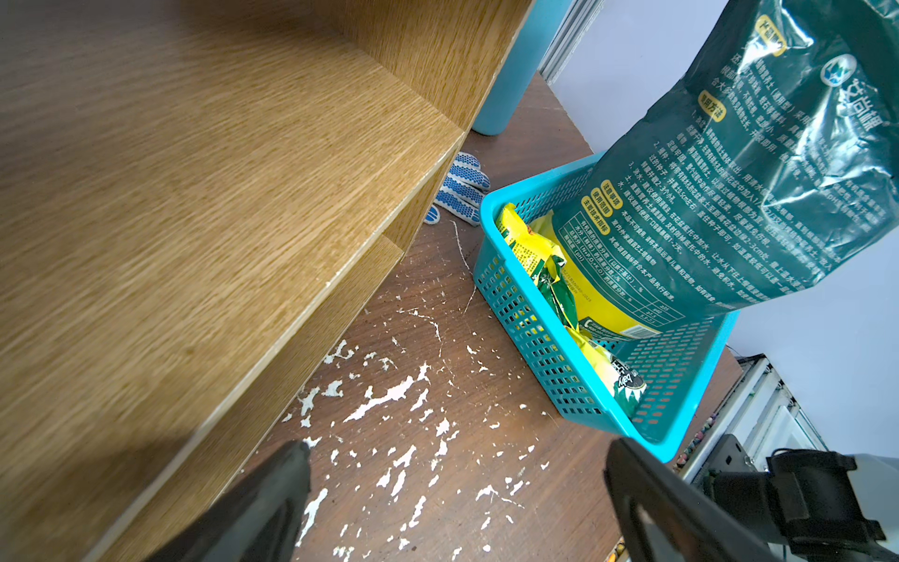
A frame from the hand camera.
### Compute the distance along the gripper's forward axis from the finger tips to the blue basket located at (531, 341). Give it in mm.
Estimated 203 millimetres.

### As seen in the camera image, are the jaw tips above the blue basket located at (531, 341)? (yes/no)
No.

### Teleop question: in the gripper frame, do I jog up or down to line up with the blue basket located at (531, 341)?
Move the gripper down.

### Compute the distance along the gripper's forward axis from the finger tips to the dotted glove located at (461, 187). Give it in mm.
Estimated 385 millimetres.

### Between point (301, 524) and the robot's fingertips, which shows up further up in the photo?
In the photo, the robot's fingertips appear further up.

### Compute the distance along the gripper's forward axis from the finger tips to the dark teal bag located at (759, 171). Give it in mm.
Estimated 184 millimetres.

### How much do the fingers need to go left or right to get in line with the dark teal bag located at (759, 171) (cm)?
Estimate: 23.3 centimetres right.

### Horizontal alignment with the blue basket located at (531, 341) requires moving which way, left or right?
Should be right.

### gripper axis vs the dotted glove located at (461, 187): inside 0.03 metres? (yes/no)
yes

